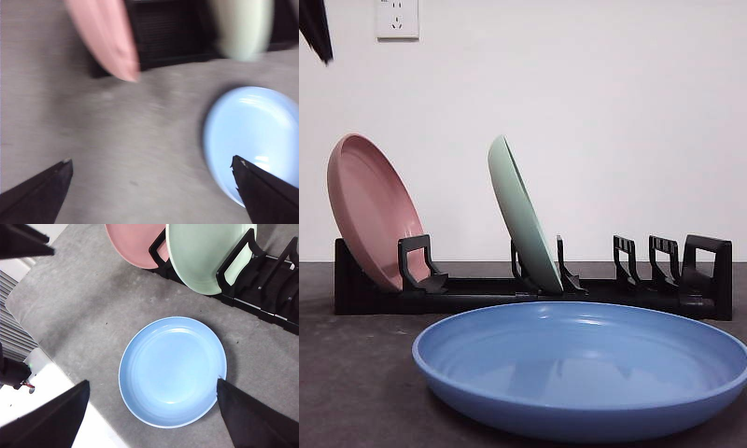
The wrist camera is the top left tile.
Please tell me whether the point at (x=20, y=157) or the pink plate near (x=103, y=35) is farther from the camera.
It's the point at (x=20, y=157).
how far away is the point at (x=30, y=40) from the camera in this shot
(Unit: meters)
That's 0.323 m.
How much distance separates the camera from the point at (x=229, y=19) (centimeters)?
Approximately 25.0 cm.
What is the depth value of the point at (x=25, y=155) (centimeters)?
Maybe 29.4 cm.
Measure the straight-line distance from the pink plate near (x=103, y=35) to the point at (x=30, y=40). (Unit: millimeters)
Just about 197 mm.
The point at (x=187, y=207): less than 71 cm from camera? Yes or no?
yes
